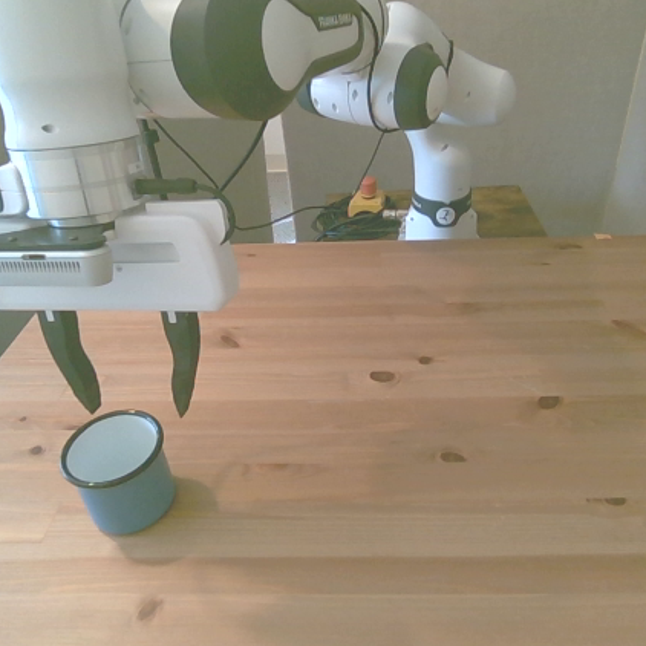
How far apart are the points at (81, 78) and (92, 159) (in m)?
0.05
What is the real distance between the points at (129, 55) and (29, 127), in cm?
8.9
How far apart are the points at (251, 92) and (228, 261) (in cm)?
12.0
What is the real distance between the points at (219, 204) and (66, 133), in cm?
10.3
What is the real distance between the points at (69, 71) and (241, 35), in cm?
10.7
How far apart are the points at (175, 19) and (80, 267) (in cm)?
18.5
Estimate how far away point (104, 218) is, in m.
0.41
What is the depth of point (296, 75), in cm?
42.4
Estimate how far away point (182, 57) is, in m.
0.39
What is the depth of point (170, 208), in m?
0.41
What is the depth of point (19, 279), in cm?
44.4
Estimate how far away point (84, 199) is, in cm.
39.0
